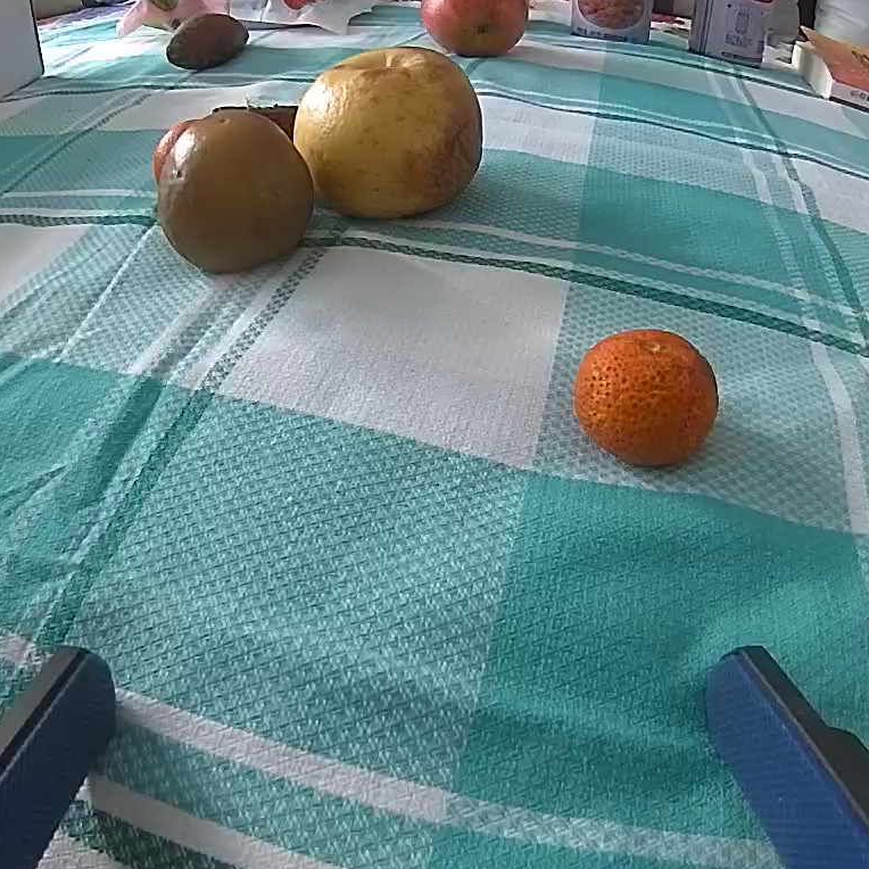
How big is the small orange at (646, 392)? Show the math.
Real size ≈ 2.9 cm
Endpoints: (646, 329), (646, 468)
Size in pixels = 468 - 329 = 139 px
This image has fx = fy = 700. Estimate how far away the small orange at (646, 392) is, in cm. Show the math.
Distance = focal length × real size / size in pixels = 700 × 2.9 / 139 = 14.6 cm
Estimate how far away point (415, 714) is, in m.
0.11
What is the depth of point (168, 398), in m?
0.16
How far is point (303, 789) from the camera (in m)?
0.10
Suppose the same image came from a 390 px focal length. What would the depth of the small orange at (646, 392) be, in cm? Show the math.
Distance = focal length × real size / size in pixels = 390 × 2.9 / 139 = 8.1 cm
